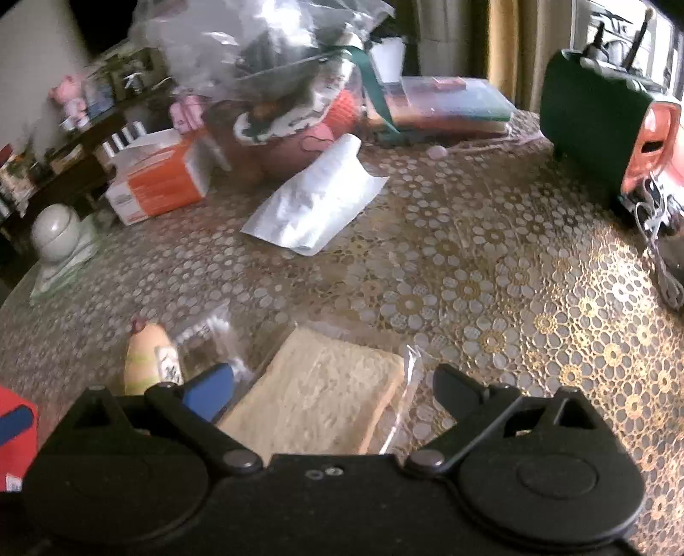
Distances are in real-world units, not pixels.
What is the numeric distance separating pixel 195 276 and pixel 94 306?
153 millimetres

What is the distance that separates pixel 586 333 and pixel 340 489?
23.9 cm

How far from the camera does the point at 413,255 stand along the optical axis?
10.22 inches

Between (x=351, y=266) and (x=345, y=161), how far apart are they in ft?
0.343

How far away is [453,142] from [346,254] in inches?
8.67

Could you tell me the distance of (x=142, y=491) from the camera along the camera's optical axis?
0.132 ft

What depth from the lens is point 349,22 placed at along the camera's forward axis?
0.225 metres

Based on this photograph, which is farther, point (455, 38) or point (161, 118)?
point (161, 118)

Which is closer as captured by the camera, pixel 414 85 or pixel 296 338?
pixel 296 338

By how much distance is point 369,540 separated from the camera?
0.120ft

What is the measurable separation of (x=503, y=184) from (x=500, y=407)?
298 millimetres

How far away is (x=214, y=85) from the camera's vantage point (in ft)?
0.825

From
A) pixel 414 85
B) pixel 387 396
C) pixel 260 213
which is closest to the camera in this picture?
pixel 387 396

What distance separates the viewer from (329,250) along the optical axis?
0.279 metres

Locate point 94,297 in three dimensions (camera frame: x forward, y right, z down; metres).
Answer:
(0.309, -0.294, 0.007)

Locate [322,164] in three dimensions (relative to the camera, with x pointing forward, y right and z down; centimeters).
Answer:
(28.7, -1.1, -12.1)

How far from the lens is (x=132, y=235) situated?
36.3 centimetres

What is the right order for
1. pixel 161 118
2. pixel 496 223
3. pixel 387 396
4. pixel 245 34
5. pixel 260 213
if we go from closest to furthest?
pixel 387 396 < pixel 245 34 < pixel 496 223 < pixel 260 213 < pixel 161 118

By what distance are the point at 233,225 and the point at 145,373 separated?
0.194m

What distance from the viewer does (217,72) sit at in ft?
0.751

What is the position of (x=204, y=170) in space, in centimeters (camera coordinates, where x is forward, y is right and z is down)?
(36.4, -16.6, -15.5)

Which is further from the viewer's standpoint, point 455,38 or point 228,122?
point 455,38

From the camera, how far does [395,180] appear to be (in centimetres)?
32.2
